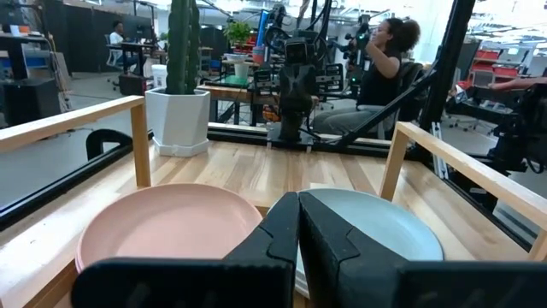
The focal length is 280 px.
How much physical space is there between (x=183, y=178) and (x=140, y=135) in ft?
0.501

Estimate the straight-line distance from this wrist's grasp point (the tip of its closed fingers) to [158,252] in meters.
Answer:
0.262

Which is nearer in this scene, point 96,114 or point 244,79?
point 96,114

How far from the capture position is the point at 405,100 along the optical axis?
0.695 m

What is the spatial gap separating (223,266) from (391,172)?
42.0cm

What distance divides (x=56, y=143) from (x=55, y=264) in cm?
294.7

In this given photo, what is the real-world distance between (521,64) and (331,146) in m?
4.595

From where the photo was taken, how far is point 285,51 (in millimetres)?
583

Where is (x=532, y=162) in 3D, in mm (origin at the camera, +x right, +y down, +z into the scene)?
(684, 15, 728)

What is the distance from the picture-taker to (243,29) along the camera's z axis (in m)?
2.196

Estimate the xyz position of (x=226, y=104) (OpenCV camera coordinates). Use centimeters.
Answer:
(-38.3, -39.8, 214.1)

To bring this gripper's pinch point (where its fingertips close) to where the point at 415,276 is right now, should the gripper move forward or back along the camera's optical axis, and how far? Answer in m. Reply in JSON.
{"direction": "back", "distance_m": 0.075}

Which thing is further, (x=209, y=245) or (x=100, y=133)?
(x=100, y=133)

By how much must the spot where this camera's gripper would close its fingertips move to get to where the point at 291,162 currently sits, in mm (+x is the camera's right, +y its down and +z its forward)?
(27, -3, 553)

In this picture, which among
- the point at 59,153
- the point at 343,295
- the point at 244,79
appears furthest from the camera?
the point at 59,153

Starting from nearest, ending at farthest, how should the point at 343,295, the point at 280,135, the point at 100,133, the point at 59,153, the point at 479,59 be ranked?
the point at 343,295
the point at 100,133
the point at 280,135
the point at 59,153
the point at 479,59

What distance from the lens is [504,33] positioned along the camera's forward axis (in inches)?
148.36

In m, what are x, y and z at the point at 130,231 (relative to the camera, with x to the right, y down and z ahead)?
(-0.174, 0.090, 0.329)

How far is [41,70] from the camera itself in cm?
345.6

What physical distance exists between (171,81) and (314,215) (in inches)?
23.56

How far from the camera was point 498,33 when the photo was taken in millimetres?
3792

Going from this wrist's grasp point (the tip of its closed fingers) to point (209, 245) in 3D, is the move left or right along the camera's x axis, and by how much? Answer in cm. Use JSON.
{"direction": "left", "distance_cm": 9.0}

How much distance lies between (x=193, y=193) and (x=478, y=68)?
16.608 feet

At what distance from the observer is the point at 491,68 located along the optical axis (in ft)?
13.207

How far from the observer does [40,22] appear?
3.441 metres

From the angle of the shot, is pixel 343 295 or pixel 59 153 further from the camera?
pixel 59 153

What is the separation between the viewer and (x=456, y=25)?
2.074 feet
